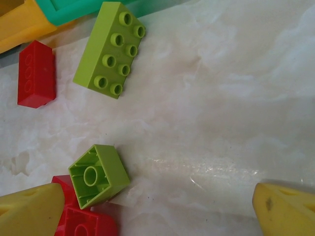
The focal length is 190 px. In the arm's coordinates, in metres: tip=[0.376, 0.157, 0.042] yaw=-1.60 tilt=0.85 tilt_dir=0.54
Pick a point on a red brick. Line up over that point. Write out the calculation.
Red brick: at (36, 74)
Where the gripper would land: (184, 187)
Error right in the image ≈ -0.142 m
Error up in the image ≈ 0.102 m
Image right, in the arm's axes = (cos(yaw), sin(yaw)) = (cos(-1.60), sin(-1.60)) = (-0.029, -1.000)
Image up, in the arm's axes = (-sin(yaw), cos(yaw)) = (1.000, -0.029)
Move = error right · image right + error up · image up = -0.142 · (-0.029, -1.000) + 0.102 · (1.000, -0.029) = (0.106, 0.139) m
Target = tip + move = (0.376, 0.157) + (0.106, 0.139) = (0.482, 0.296) m
Distance to move = √(0.106² + 0.139²) = 0.175 m
Lined up to begin with (within 0.02 m)? 0.175 ≥ 0.02, so no
